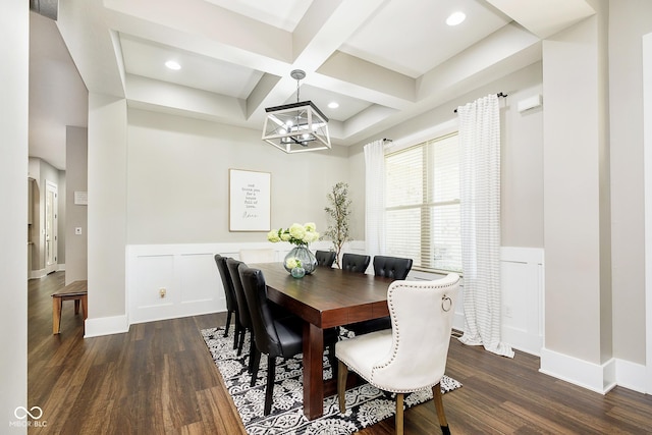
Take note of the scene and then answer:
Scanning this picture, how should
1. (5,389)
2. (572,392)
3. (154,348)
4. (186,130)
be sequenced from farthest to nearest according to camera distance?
(186,130)
(154,348)
(572,392)
(5,389)

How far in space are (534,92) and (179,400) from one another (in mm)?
3974

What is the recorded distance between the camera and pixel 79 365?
264 centimetres

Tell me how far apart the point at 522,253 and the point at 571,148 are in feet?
3.48

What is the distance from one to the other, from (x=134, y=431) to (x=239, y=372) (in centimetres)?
82

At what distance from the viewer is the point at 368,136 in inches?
201

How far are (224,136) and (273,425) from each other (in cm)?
384

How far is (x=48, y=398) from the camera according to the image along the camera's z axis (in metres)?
2.11

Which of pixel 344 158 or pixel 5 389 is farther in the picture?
pixel 344 158

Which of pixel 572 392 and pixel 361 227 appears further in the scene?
pixel 361 227

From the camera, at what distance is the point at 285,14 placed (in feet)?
8.78

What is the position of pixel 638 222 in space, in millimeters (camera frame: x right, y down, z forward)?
(2308, 38, 2252)

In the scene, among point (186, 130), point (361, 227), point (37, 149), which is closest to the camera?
point (186, 130)

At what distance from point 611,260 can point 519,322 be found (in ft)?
3.24

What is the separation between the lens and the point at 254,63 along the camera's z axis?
2928 millimetres

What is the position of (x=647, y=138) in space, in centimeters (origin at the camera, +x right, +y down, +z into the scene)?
(229, -57, 217)

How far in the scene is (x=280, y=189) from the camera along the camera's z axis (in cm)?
498

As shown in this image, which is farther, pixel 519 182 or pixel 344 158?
pixel 344 158

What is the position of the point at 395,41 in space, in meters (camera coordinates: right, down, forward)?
(0.70, -1.76, 3.04)

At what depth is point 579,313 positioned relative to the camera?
236cm

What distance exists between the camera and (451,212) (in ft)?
12.2

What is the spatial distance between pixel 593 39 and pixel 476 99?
1157 mm

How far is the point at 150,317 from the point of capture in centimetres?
394
